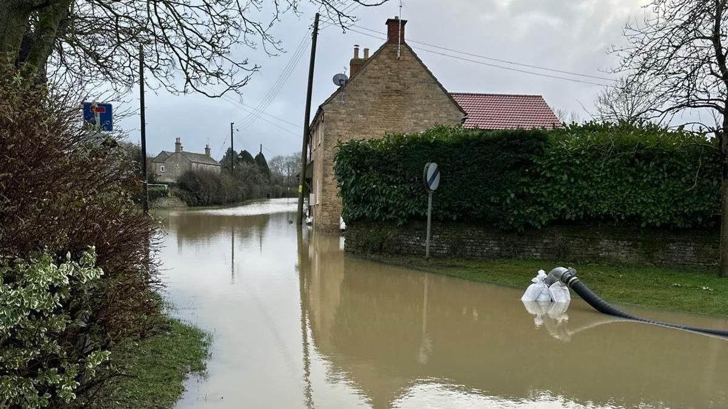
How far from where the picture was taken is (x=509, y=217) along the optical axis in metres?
14.2

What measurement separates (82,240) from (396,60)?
2105cm

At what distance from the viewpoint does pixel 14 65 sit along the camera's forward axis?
16.4 feet

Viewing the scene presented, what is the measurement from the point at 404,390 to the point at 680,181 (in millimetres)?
10582

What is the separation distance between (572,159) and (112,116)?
10.4 metres

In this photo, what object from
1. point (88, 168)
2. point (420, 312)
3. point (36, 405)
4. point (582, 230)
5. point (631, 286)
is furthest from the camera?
point (582, 230)

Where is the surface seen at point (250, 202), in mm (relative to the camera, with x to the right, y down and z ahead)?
(-14049, -300, 70188)

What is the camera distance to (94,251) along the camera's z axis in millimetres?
3709

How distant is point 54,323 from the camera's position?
3387mm

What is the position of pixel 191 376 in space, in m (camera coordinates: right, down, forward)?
(-1.68, 1.68, 5.55)

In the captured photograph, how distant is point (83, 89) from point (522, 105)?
23988 millimetres

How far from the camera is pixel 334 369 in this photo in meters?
5.89

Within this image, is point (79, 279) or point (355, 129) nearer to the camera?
point (79, 279)

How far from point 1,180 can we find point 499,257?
12548 mm

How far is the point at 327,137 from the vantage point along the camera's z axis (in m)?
23.8

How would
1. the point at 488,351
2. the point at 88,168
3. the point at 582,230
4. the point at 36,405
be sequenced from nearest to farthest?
the point at 36,405 → the point at 88,168 → the point at 488,351 → the point at 582,230

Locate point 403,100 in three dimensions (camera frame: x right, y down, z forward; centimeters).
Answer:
(164, -437, 2381)

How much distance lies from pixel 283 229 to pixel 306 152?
457cm

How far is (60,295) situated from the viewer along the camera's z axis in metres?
3.44

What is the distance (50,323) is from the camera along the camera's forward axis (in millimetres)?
3383

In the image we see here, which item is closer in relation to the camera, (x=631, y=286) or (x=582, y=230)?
(x=631, y=286)

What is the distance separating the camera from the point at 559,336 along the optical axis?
7.39 metres

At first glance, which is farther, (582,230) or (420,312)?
(582,230)
